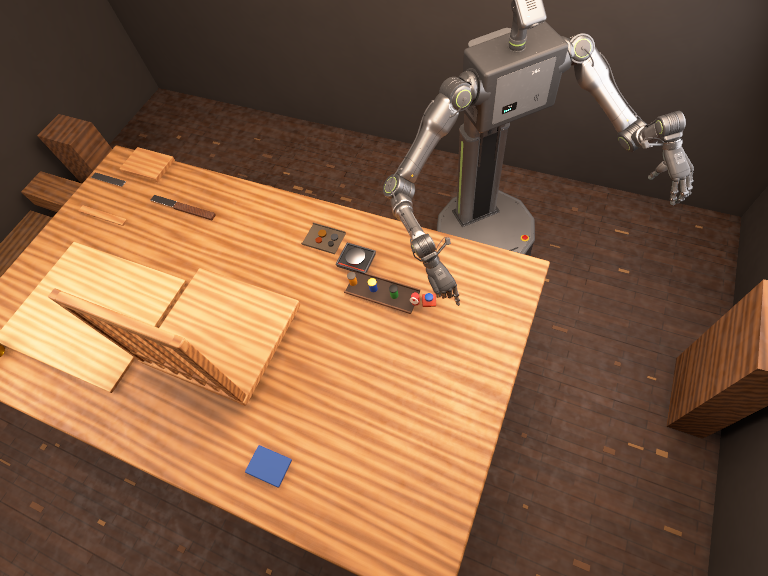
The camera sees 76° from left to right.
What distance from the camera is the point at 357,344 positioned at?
209.4cm

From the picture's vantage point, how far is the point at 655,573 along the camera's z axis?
224.0 centimetres

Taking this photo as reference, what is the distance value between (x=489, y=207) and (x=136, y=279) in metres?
1.944

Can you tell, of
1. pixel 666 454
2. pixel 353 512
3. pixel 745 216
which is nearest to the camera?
pixel 353 512

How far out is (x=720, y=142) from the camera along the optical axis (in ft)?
9.036

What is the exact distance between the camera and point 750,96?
8.159 feet

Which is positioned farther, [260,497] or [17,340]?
[17,340]

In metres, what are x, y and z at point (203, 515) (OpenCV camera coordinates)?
(-0.932, 1.175, 2.556)

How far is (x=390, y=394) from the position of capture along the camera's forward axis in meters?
1.972

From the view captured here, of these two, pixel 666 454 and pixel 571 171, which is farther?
pixel 571 171

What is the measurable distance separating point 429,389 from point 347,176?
2.100 meters

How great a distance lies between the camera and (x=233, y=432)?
1959 millimetres

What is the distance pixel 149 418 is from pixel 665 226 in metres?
3.103

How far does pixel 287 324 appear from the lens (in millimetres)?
2069

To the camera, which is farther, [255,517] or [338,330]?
[338,330]

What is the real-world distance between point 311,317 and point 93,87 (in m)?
2.988

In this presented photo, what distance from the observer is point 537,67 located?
6.234 feet

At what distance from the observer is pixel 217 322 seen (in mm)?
2093

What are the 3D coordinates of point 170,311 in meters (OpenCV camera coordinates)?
(-0.926, 0.102, 2.145)

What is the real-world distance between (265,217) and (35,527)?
2.043 metres

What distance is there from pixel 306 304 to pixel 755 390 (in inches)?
72.99

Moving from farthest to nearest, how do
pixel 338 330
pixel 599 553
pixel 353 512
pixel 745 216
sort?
pixel 745 216, pixel 599 553, pixel 338 330, pixel 353 512

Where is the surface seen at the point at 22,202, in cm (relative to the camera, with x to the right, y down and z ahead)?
(-257.8, -61.0, 352.8)
